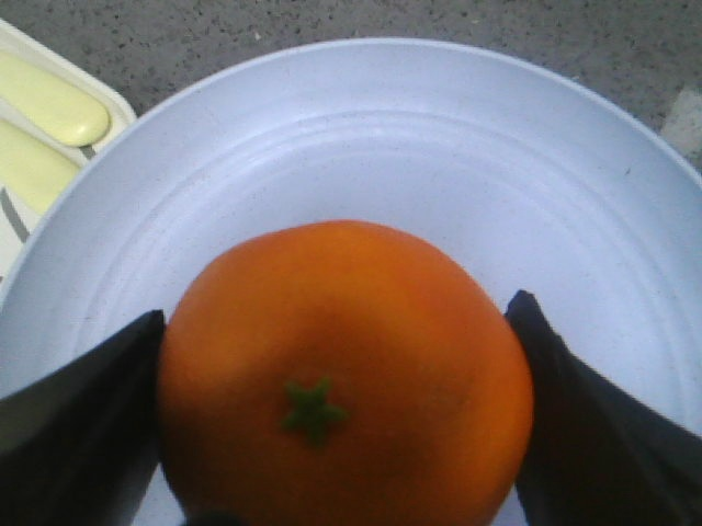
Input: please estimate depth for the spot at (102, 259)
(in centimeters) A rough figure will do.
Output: Approx. 17 centimeters.
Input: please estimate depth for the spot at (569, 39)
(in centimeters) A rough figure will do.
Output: Approx. 22 centimeters.
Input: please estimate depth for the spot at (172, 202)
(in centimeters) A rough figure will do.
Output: Approx. 18 centimeters.
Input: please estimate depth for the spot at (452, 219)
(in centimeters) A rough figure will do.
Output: Approx. 19 centimeters.
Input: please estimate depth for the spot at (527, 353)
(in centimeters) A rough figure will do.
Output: Approx. 10 centimeters.
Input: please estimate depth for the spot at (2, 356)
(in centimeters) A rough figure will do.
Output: Approx. 15 centimeters.
